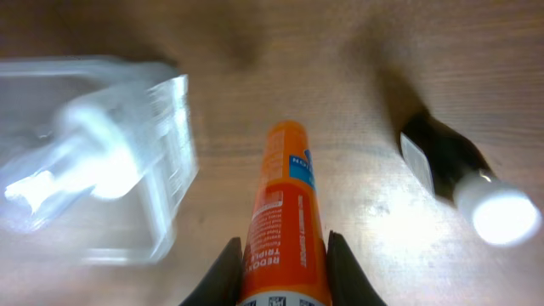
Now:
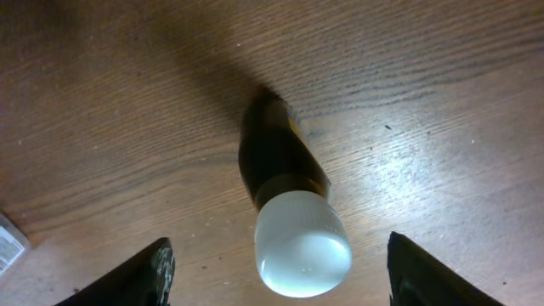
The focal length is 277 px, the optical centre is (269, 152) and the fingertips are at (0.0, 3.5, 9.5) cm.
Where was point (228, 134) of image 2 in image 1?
[383, 134]
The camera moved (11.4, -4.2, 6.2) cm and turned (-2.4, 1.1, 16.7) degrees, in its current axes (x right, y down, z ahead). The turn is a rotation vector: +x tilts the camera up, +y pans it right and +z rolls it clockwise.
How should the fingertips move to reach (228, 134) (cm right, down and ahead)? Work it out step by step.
In image 1: (383, 134)
Lens distortion: small
Without the rotation = (383, 134) rotated by (2.4, -1.1, -16.7) degrees = (366, 91)
Parallax in x = 366 - 228 = 138 px
Pixels from centre = 366 - 269 = 97 px
Depth = (focal length * move right - pixels from centre * move ahead) / parallax = (277 * 11.4 - 97 * 6.2) / 138 = (3157.8 - 601.4) / 138 = 2556.4 / 138 = 18.5 cm
Right of the camera = (x - centre x) * depth / focal length = (228 - 269) * 18.5 / 277 = -2.7 cm
Down from the camera = (y - centre y) * depth / focal length = (134 - 152) * 18.5 / 277 = -1.2 cm
Offset = (right, down, depth) - fingertips = (-2.7, -1.2, 18.5) - (0.0, 3.5, 9.5) = (-2.7, -4.7, 9.0) cm
Between the fingers? no
